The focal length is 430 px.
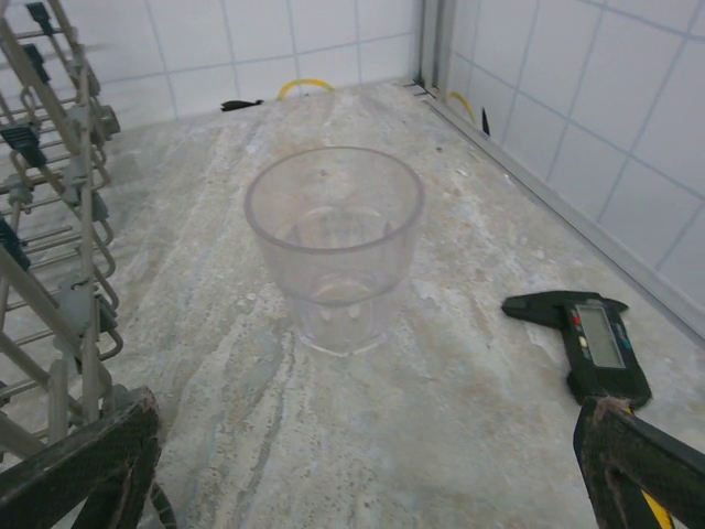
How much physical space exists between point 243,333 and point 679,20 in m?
0.34

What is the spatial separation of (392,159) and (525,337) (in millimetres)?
127

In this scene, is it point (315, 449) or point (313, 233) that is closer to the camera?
point (315, 449)

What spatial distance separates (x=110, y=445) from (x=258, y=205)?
0.473 feet

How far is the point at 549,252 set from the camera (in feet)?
0.97

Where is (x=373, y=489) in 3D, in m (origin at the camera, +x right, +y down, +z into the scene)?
(0.008, 0.100, 0.191)

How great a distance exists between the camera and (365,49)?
1.724 ft

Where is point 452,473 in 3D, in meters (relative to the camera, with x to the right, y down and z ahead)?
(0.044, 0.095, 0.195)

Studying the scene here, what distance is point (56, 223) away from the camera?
336 millimetres

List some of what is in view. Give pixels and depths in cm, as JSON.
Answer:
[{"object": "black digital caliper", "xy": [588, 341], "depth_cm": 22.7}]

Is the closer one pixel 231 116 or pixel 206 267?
pixel 206 267

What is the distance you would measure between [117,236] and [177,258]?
0.06 meters

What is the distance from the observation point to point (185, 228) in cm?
32.8

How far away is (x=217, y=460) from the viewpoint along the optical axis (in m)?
0.20

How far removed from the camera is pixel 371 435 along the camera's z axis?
209mm

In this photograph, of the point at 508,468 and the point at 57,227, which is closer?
the point at 508,468

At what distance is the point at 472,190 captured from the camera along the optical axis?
35.0 centimetres

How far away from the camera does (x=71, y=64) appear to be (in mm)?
347
